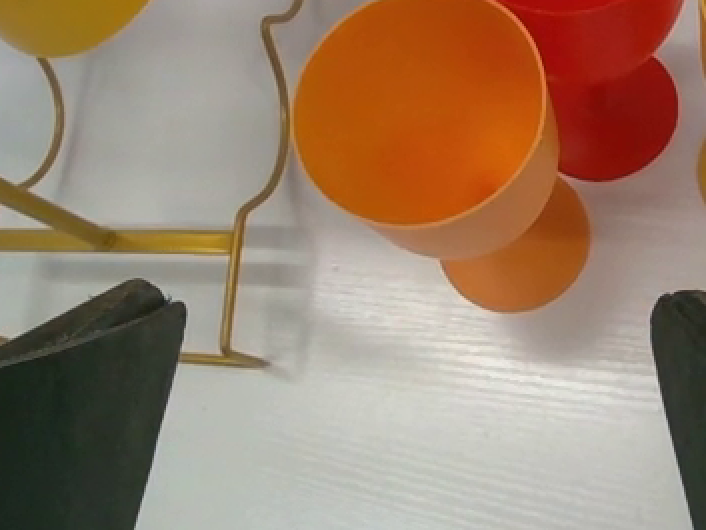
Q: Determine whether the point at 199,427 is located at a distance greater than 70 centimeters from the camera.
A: No
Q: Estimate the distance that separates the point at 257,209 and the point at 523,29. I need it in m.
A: Approximately 0.240 meters
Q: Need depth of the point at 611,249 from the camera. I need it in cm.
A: Approximately 40.1 centimeters
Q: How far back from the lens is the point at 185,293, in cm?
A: Approximately 47.6 centimeters
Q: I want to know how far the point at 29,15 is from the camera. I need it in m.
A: Approximately 0.289 meters
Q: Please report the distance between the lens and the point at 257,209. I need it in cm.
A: Approximately 47.4 centimeters
